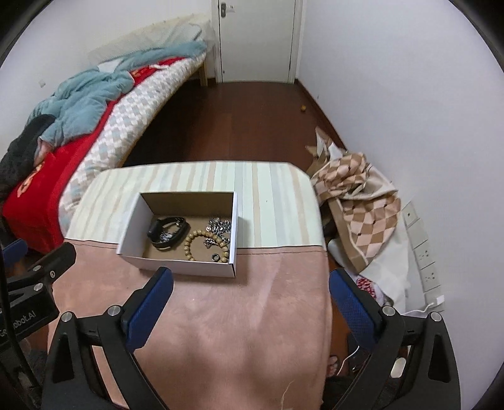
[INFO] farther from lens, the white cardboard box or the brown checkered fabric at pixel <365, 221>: the brown checkered fabric
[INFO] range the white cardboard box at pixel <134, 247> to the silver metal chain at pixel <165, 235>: 6.5 cm
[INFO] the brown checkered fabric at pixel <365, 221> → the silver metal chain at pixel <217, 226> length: 58.6 cm
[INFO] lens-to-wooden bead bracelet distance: 33.1 cm
